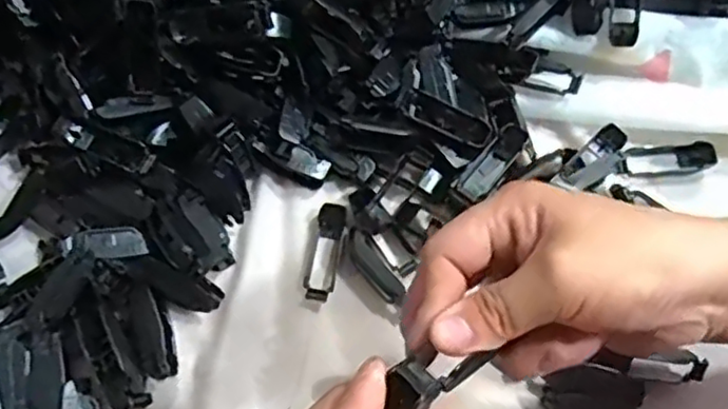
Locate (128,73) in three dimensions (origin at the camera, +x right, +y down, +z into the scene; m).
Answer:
(-0.127, -0.071, 0.359)

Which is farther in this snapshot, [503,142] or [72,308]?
[503,142]

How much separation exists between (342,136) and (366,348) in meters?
0.122

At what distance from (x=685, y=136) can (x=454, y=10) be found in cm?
15.5

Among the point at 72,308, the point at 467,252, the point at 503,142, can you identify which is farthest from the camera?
the point at 503,142

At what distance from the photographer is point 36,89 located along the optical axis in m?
0.379

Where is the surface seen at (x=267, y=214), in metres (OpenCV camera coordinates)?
(-0.056, 0.006, 0.388)

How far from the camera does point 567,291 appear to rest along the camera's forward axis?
0.222 m

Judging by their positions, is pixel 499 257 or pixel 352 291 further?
pixel 352 291

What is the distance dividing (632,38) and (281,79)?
0.669 ft

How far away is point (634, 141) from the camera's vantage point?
397 millimetres

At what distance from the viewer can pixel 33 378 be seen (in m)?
0.346

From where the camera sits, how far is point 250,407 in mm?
352

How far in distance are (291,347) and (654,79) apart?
270mm

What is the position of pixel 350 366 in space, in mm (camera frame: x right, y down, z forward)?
(-7, 86, 355)

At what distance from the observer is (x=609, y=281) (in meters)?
0.221

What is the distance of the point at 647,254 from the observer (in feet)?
0.741

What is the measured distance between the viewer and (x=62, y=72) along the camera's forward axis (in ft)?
1.233

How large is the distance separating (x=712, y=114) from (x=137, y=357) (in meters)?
0.351

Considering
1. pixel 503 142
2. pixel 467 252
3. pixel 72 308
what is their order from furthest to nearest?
pixel 503 142 > pixel 72 308 > pixel 467 252

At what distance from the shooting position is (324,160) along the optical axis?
0.387 meters
